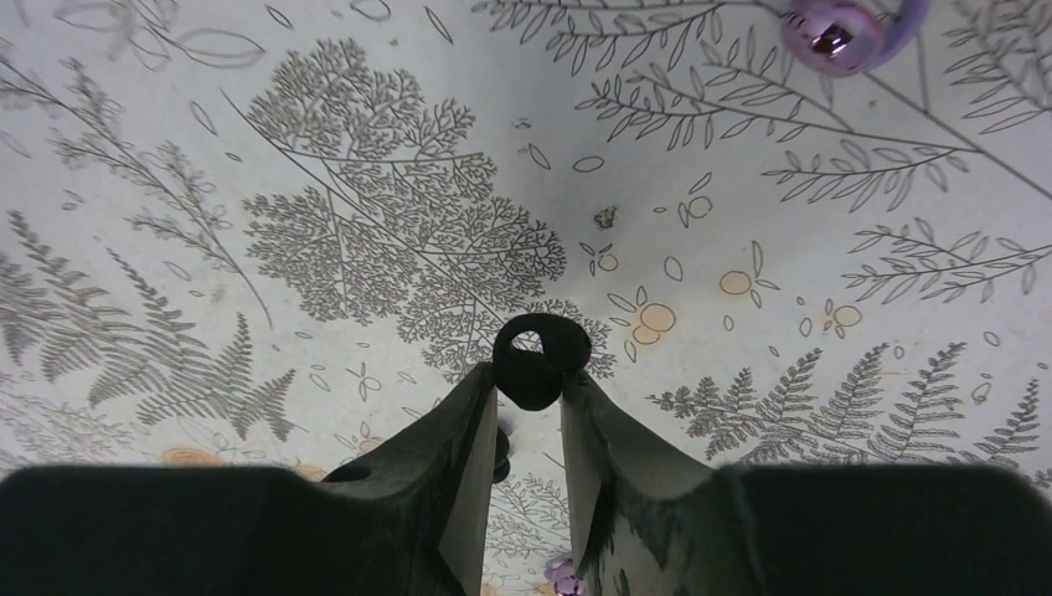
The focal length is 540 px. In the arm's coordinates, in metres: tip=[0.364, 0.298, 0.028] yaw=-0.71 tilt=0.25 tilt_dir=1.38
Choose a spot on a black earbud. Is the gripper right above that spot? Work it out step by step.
Black earbud: pixel (539, 358)
Spot straight below the gripper: (528, 370)
Offset right in the picture ≈ 0.003 m
Offset up in the picture ≈ 0.004 m
Picture right, in the arm's axes = (cos(yaw), sin(yaw)) = (cos(-0.71), sin(-0.71)) = (0.758, -0.652)
Picture up, in the arm's axes = (-sin(yaw), cos(yaw)) = (0.652, 0.758)
Move = offset right · picture right + offset up · picture up = 0.003 · (0.758, -0.652) + 0.004 · (0.652, 0.758) = (0.005, 0.001) m
Goal = tip + move = (0.364, 0.298) + (0.005, 0.001) = (0.369, 0.299) m
Length of the move = √(0.005² + 0.001²) = 0.005 m
Lined up (within 0.02 m)? 0.005 < 0.02, so yes
